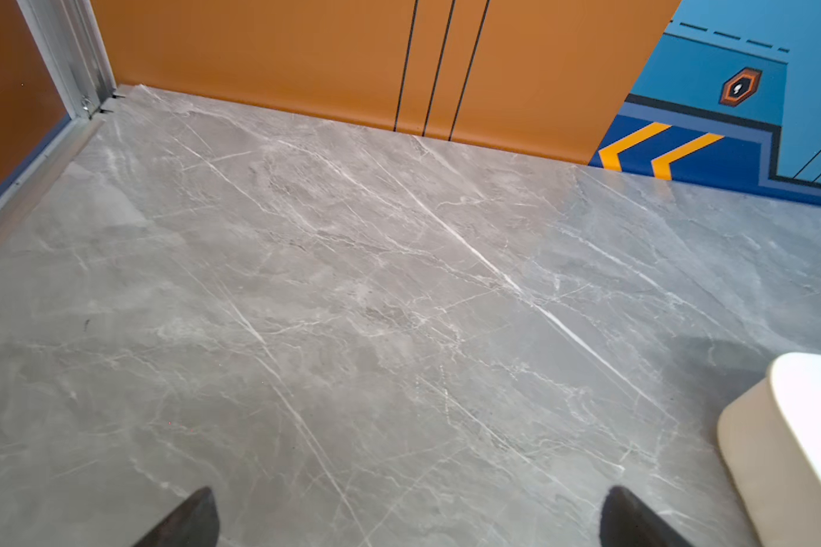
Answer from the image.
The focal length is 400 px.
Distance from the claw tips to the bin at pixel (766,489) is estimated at 275 mm.
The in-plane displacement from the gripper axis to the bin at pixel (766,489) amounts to 220 mm to the right and 129 mm down.
